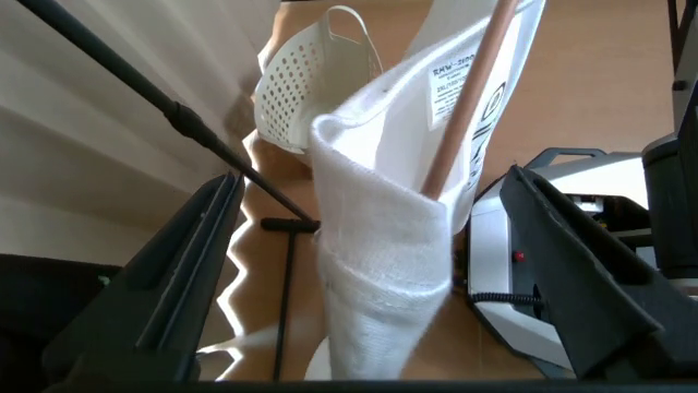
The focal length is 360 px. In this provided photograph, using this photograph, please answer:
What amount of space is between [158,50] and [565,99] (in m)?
1.252

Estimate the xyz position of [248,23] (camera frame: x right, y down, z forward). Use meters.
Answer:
(-0.334, -0.592, 1.195)

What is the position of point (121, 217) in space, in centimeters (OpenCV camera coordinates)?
(-44.6, 4.2, 69.4)

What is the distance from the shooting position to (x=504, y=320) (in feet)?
2.845

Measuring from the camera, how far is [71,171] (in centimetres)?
57.3

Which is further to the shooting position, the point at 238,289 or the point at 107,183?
the point at 238,289

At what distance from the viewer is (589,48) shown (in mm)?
1231

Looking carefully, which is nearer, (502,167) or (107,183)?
(107,183)

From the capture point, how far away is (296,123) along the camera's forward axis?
1.280 metres

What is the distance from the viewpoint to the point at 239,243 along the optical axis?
125.5 cm

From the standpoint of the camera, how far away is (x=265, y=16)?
1.339 m

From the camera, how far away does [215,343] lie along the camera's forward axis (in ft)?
3.562

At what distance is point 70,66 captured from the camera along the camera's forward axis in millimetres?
553

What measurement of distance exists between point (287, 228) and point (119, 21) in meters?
0.761

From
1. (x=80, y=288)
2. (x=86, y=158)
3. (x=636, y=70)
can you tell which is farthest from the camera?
(x=636, y=70)

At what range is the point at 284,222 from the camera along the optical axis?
123.5 cm

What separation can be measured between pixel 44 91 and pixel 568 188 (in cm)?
107.9

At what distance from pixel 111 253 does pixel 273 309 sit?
0.592 metres

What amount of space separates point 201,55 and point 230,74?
17.1 cm

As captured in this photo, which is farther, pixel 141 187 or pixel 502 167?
pixel 502 167

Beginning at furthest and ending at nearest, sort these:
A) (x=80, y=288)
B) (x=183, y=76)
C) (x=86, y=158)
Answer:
(x=183, y=76)
(x=86, y=158)
(x=80, y=288)

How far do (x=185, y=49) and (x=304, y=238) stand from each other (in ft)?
2.175

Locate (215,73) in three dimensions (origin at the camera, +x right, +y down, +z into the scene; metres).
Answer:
(-0.372, -0.351, 1.000)
